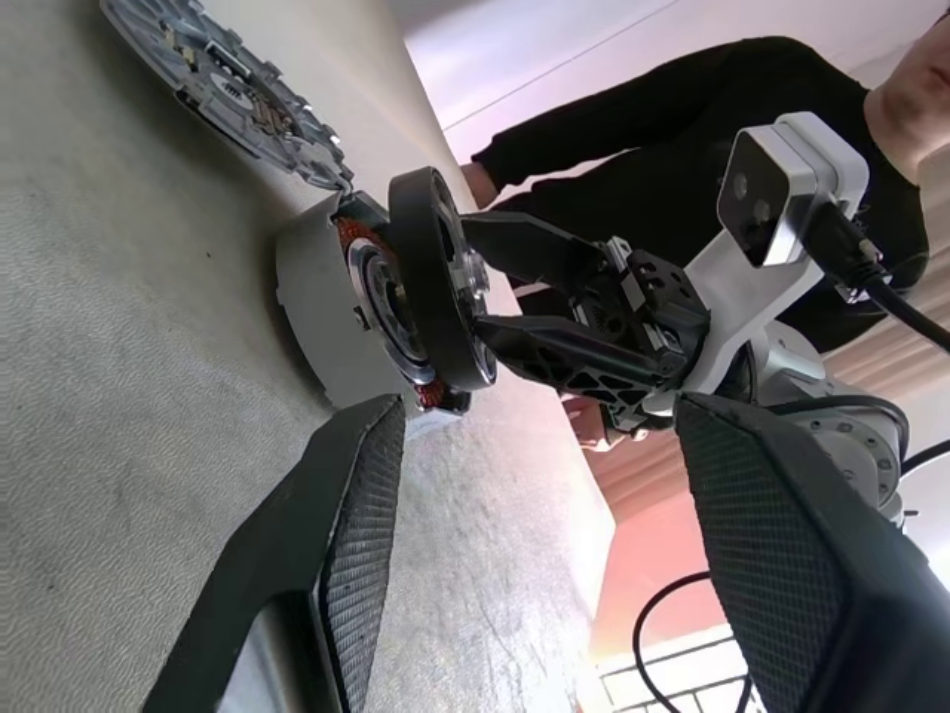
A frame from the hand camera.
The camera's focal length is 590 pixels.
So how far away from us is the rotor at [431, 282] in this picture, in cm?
20.3 cm
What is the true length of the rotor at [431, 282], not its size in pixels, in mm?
85 mm
